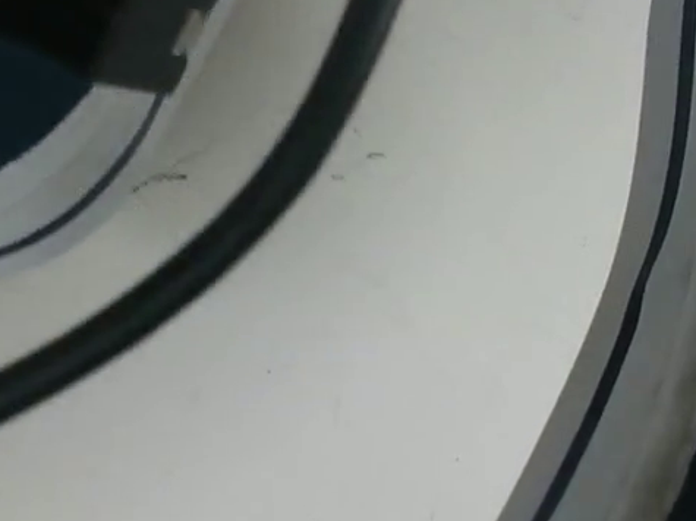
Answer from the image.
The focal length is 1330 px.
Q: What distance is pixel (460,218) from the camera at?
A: ~39.3 cm
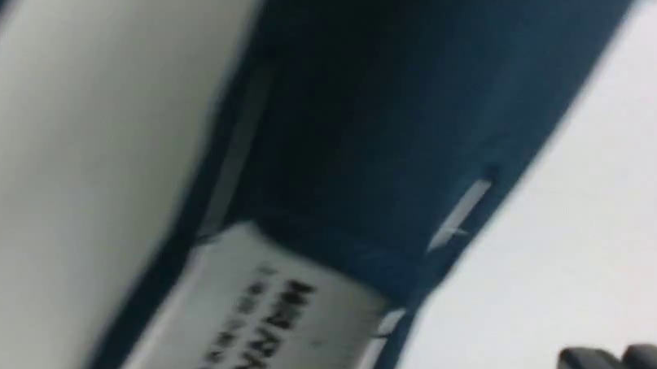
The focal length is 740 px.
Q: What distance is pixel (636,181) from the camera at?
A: ~23.8 cm
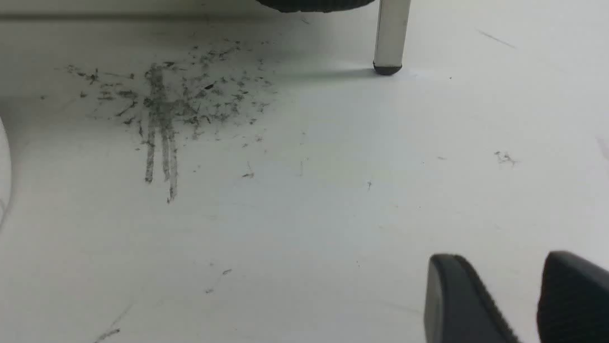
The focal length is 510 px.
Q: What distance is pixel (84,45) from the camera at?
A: ~42.5 cm
